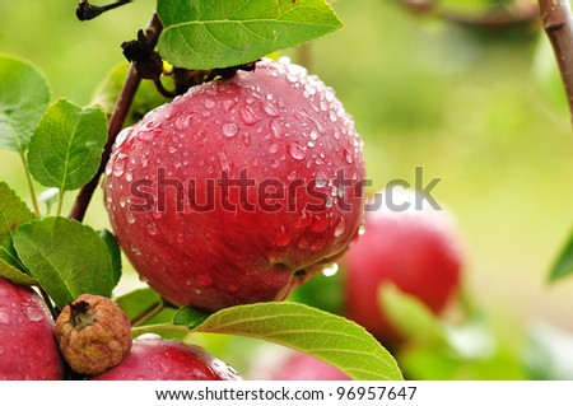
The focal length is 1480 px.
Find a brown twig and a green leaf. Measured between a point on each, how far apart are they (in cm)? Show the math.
Brown twig: pixel (115, 124), depth ≈ 46.7 cm
Green leaf: pixel (306, 335), depth ≈ 44.1 cm
Gap across the image ≈ 8.8 cm
Depth gap = 46.7 − 44.1 = 2.6 cm
Total distance = √(gap across the image² + depth gap²) = √(8.8² + 2.6²) = 9.2 cm
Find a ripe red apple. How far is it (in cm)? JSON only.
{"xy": [237, 187], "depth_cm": 43.9}
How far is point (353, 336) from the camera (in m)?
0.441
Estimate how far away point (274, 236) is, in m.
0.446
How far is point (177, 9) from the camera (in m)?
0.449
